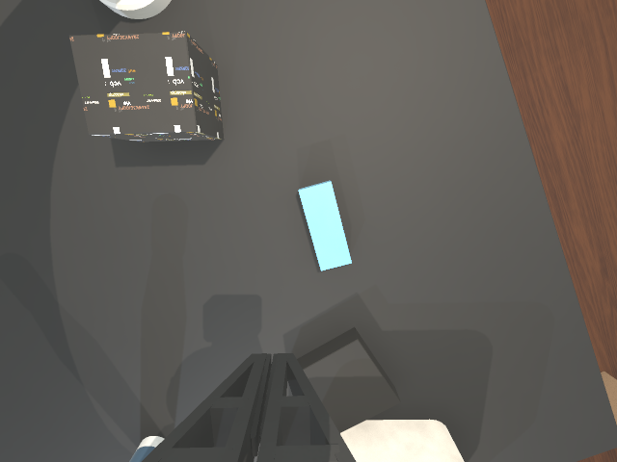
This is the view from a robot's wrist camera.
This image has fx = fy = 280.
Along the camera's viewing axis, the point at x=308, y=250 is 34.0 cm out.
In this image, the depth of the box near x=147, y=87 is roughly 22.8 cm.
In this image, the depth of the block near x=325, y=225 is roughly 31.3 cm.
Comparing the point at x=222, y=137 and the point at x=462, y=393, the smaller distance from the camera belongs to the point at x=222, y=137.
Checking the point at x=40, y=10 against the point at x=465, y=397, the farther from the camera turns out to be the point at x=465, y=397.
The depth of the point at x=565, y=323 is 36.0 cm.
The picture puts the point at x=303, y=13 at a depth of 28.3 cm.
